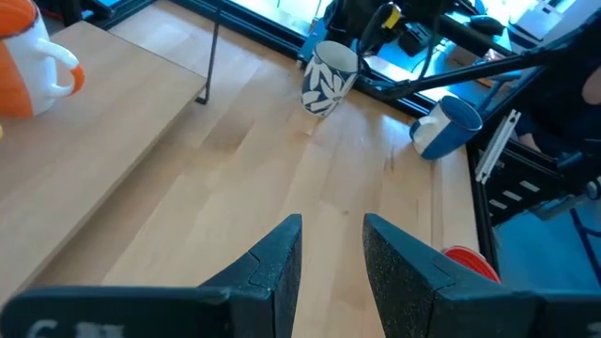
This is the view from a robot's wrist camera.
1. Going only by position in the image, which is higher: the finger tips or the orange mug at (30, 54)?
The orange mug at (30, 54) is higher in the image.
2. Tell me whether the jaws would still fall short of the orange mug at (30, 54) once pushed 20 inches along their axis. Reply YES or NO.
NO
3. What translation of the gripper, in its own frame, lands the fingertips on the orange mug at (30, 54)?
Move the gripper 26.0 centimeters to the left, 6.2 centimeters up and 19.7 centimeters forward.
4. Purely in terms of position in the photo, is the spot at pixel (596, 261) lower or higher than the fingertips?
In the photo, the spot at pixel (596, 261) appears lower than the fingertips.
